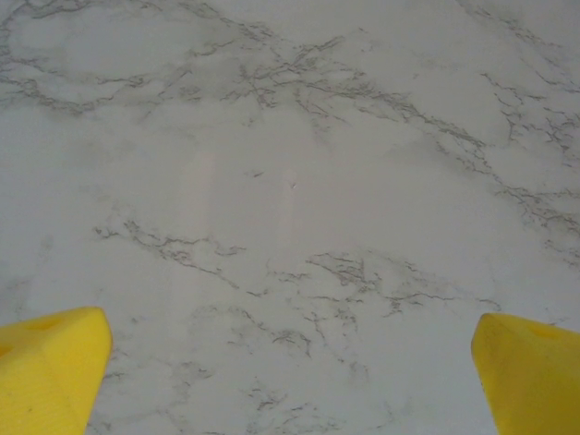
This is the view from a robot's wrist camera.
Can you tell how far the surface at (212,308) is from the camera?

About 23.0 cm from the camera.

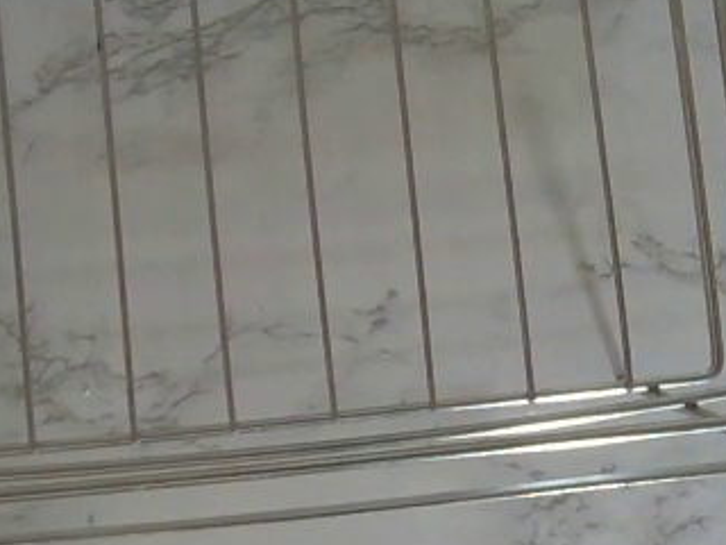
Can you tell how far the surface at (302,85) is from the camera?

About 30.4 cm from the camera.

